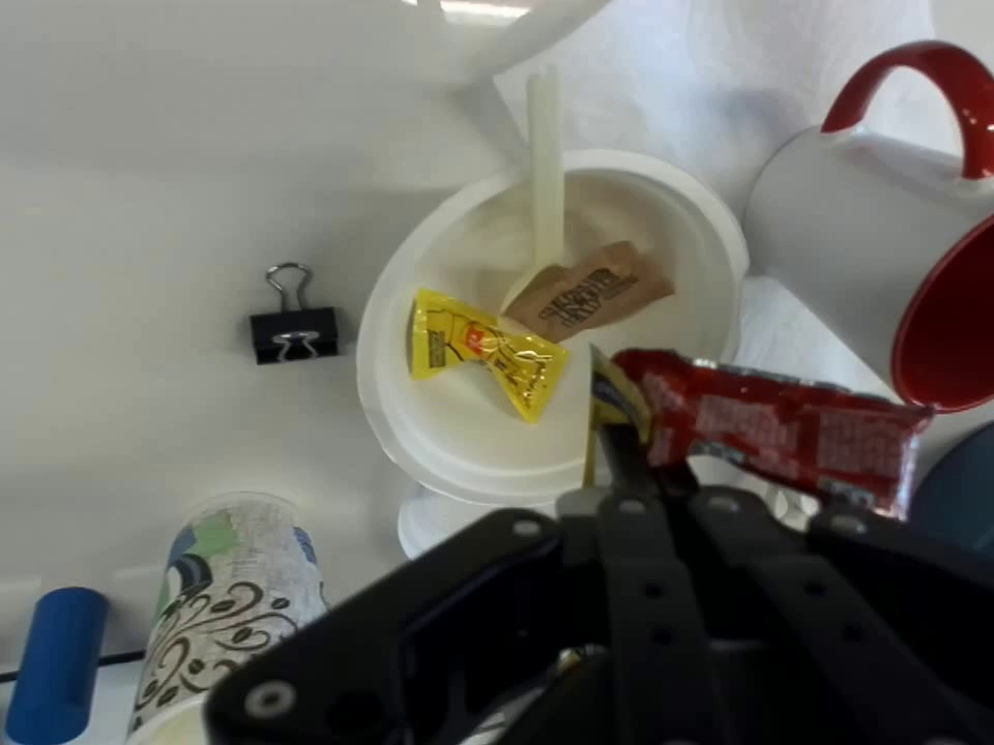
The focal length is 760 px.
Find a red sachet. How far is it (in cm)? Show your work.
Position in the image: (787, 426)
Edge pixels: (648, 405), (914, 461)
Size in the image = sqrt((914 - 648)**2 + (461 - 405)**2) = 272 px
Real size ~ 5.2 cm
Depth = focal length * real size / size in the image = 760 * 5.2 / 272 = 14.5 cm
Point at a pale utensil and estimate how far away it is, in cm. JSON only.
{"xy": [546, 171], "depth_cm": 23.6}
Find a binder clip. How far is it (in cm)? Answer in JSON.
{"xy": [295, 330], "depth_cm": 29.9}
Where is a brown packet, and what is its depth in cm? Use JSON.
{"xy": [594, 290], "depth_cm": 31.4}
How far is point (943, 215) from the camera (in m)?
0.253
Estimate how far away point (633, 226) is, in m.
0.293
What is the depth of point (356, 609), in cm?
10.0
